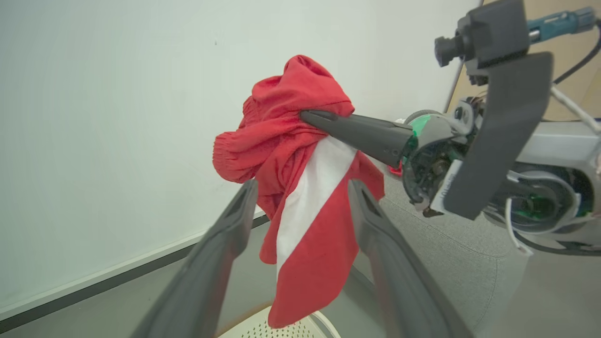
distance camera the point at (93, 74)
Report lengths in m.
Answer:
0.412 meters.
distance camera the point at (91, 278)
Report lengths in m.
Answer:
0.565 meters.
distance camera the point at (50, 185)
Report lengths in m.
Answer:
0.441 meters.
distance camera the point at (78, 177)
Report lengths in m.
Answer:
0.467 meters.
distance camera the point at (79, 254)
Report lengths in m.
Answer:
0.533 meters.
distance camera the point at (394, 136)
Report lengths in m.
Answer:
0.182 meters.
